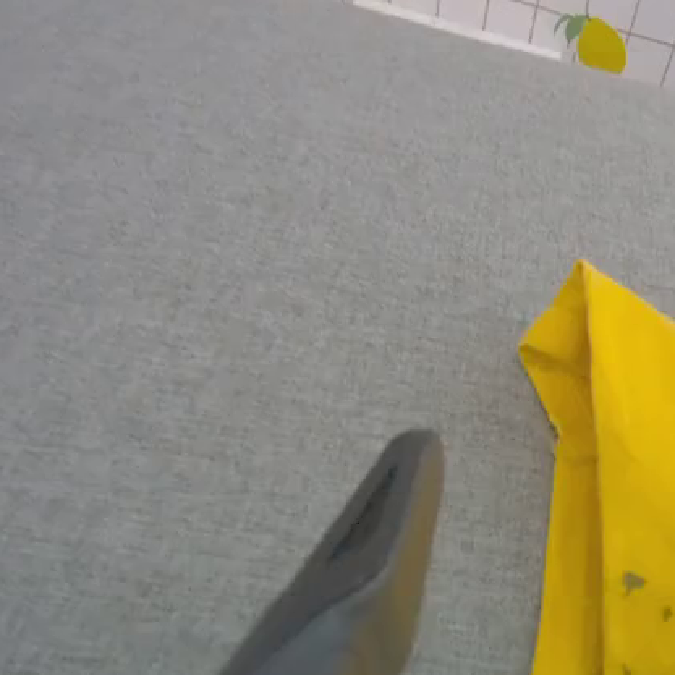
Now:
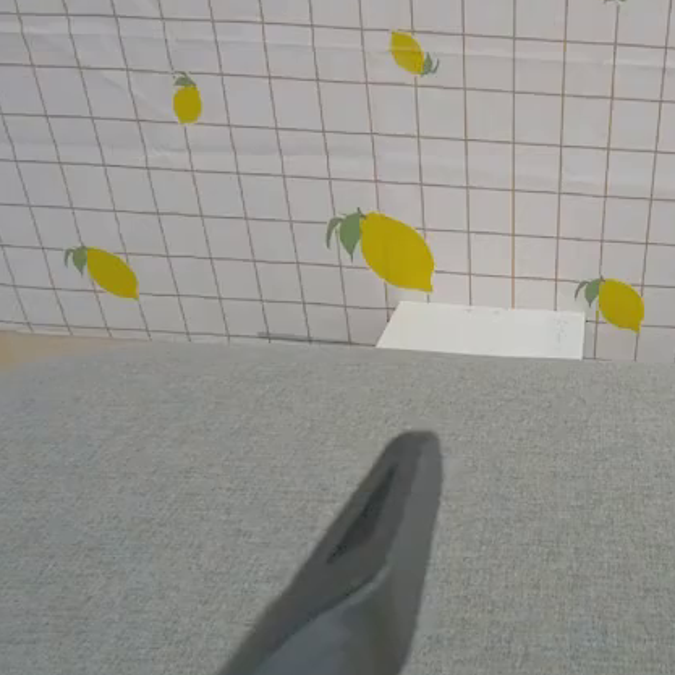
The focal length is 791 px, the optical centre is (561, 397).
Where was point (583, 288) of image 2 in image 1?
[564, 23]
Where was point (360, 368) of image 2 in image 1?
[335, 11]
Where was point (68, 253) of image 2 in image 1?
out of view
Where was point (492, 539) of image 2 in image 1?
[486, 208]
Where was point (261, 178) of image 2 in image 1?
out of view
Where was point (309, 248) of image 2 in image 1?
out of view
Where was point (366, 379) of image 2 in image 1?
[343, 24]
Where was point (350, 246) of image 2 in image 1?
out of view
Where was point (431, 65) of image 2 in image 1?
out of view
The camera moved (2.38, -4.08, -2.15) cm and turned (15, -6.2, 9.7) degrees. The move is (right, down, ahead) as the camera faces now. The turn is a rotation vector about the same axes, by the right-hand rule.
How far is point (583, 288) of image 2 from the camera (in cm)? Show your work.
Same point in image 1: (564, 23)
Lens distortion: small
Without the rotation = (564, 23) rotated by (-15, 6.2, -9.7) degrees = (605, 249)
Shift in y = 249 - 288 = -39 px
Pixels from centre = 249 - 397 = -148 px
Depth = (focal length * move down - pixels from centre * move ahead) / shift = (791 * (-4.08) - (-148) * (-2.15)) / (-39) = (-3227.28 - 318.2) / (-39) = -3545.48 / (-39) = 90.9 cm
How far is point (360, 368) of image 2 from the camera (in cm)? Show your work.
Same point in image 1: (335, 11)
Lens distortion: small
Without the rotation = (335, 11) rotated by (-15, 6.2, -9.7) degrees = (401, 280)
Shift in y = 280 - 368 = -88 px
Pixels from centre = 280 - 397 = -117 px
Depth = (focal length * move down - pixels from centre * move ahead) / shift = (791 * (-4.08) - (-117) * (-2.15)) / (-88) = (-3227.28 - 251.55) / (-88) = -3478.83 / (-88) = 39.5 cm
